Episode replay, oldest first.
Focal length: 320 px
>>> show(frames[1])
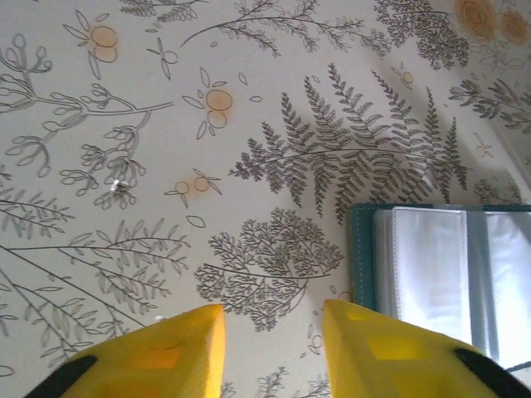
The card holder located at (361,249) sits 17.2 cm from the camera.
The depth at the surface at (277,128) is 16.9 cm.
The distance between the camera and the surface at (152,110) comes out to 14.9 cm.
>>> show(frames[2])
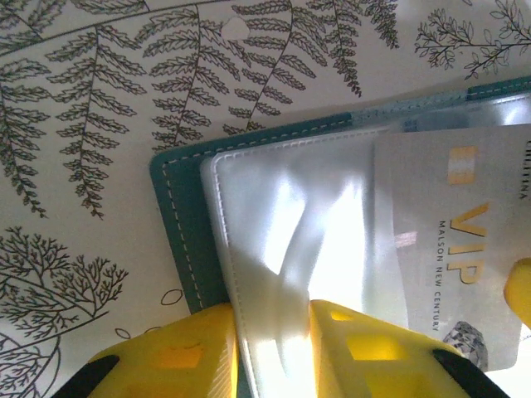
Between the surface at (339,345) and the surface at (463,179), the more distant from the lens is the surface at (463,179).
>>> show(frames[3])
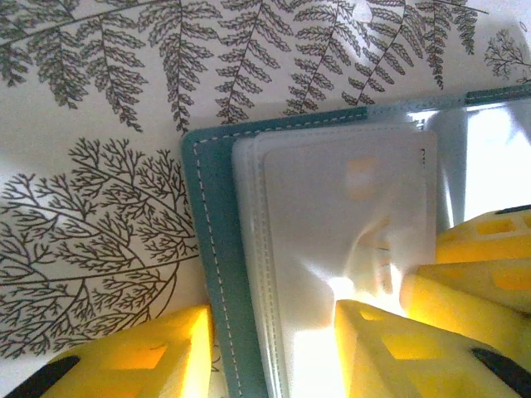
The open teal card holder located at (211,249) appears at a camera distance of 8.8 cm.
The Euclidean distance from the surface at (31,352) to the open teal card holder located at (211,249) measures 5.0 cm.
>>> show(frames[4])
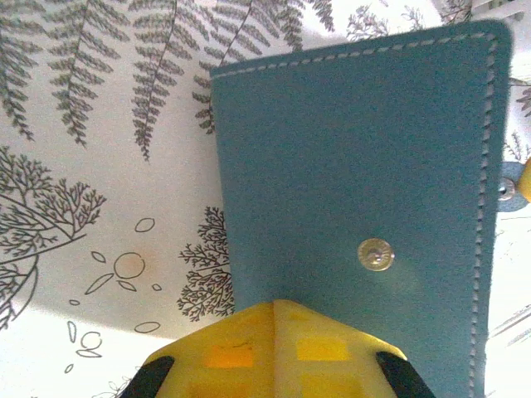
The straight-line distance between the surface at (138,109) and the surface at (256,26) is 5.0 cm.
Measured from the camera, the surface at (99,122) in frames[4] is 9.4 cm away.
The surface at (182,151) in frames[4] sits 10.6 cm from the camera.
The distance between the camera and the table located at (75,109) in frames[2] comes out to 7.7 cm.
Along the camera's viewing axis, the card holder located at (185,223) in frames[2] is 8.7 cm out.
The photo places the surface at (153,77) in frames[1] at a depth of 15.1 cm.
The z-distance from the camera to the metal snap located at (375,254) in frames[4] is 8.1 cm.
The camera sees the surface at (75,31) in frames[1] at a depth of 14.2 cm.
